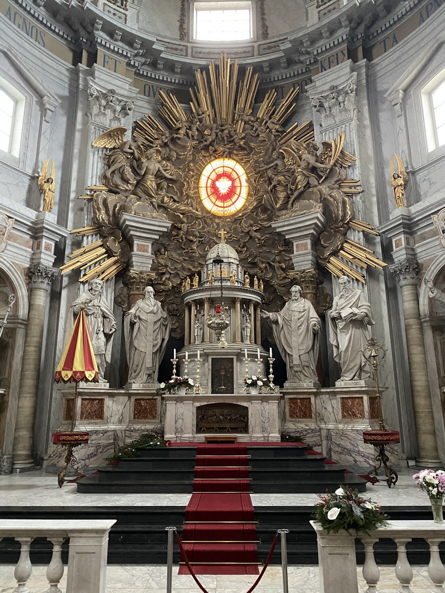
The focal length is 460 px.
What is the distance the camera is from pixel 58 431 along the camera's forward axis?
34.1 feet

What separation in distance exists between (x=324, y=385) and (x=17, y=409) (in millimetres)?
7863

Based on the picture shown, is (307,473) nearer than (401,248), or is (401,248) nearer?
(307,473)

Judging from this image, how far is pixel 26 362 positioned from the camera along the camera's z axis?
1115 centimetres

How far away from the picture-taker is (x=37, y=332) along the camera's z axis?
11.4 meters

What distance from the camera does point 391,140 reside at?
512 inches

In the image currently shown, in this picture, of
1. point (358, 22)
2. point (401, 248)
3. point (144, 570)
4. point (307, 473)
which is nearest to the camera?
point (144, 570)

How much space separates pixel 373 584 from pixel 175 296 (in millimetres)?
10684

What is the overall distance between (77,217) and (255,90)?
298 inches

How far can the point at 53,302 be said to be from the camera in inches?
484

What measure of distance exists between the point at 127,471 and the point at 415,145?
1077cm

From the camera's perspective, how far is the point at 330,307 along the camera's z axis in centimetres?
1268

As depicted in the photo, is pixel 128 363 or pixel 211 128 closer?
pixel 128 363

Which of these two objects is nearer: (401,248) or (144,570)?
(144,570)

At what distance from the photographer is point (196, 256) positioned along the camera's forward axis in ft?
46.7

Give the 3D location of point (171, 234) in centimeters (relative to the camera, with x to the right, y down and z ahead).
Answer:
(-159, -191, 1417)

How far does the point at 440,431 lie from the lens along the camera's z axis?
33.9 ft

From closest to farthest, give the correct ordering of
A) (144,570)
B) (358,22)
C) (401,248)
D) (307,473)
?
(144,570)
(307,473)
(401,248)
(358,22)

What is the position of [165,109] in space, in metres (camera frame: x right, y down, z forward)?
(-1.93, -6.30, 15.45)

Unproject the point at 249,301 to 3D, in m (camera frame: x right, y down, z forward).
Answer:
(0.74, 0.13, 12.53)

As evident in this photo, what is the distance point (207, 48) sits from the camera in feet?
52.9

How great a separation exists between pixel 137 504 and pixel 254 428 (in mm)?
4211

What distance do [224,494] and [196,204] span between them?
964 cm
